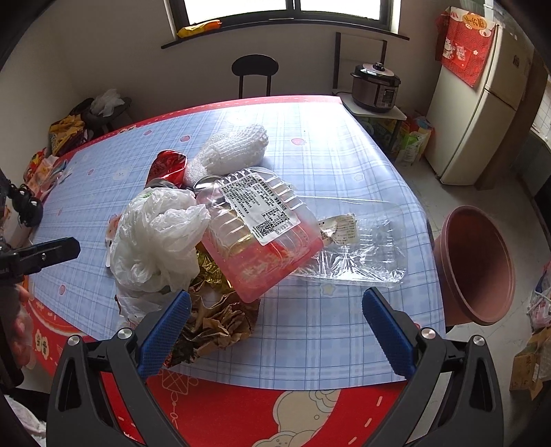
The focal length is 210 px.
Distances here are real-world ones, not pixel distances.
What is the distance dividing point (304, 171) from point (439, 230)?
4.024 ft

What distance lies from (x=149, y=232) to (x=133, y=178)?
0.330m

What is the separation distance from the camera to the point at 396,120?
1063 millimetres

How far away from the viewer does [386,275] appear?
232 millimetres

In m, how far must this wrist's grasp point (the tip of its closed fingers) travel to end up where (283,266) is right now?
0.104

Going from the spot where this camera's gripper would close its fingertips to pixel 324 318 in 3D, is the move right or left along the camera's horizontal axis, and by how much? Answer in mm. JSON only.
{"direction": "right", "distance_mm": 58}

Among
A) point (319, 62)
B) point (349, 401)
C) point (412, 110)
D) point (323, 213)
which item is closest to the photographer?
point (349, 401)

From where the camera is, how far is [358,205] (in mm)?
299

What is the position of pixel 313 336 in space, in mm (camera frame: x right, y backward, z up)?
(46, -220, -124)

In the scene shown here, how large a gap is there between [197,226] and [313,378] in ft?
0.673

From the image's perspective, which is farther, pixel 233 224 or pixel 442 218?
pixel 442 218

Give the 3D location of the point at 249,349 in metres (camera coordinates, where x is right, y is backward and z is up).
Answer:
(-0.029, -0.217, -0.141)

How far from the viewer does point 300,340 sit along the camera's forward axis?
0.718 ft

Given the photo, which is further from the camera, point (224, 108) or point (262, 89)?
point (262, 89)

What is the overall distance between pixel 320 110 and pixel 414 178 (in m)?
1.219

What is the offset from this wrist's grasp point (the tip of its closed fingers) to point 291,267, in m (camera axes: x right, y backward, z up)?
(0.018, -0.107, -0.007)

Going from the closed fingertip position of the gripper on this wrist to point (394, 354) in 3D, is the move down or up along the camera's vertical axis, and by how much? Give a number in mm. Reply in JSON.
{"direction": "down", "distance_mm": 18}

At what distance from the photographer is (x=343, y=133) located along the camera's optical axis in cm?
39.5

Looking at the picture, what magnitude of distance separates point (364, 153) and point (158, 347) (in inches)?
15.40

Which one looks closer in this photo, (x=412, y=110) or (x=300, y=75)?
(x=300, y=75)

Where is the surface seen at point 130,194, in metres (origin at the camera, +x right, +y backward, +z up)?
(-0.304, -0.371, 0.073)

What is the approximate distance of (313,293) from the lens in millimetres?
247

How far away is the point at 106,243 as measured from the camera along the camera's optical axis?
313mm

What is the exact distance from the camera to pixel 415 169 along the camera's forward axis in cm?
131.5

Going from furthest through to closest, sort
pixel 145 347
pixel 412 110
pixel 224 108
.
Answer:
pixel 412 110, pixel 224 108, pixel 145 347

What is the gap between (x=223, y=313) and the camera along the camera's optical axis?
0.645 ft

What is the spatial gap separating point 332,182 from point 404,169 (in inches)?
53.66
